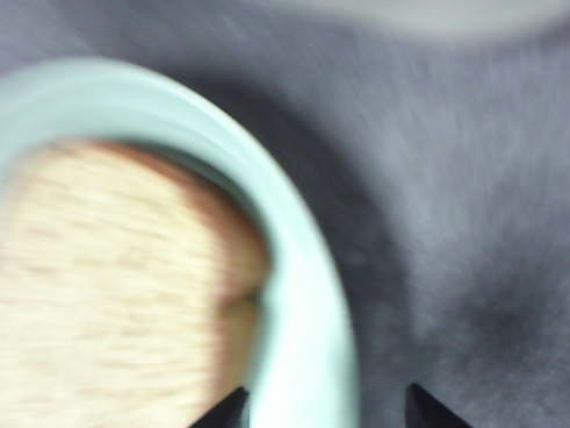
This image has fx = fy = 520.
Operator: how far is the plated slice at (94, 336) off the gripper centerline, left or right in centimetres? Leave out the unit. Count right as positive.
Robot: -7.6
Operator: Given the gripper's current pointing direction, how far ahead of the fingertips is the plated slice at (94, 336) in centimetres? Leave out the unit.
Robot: 4.8
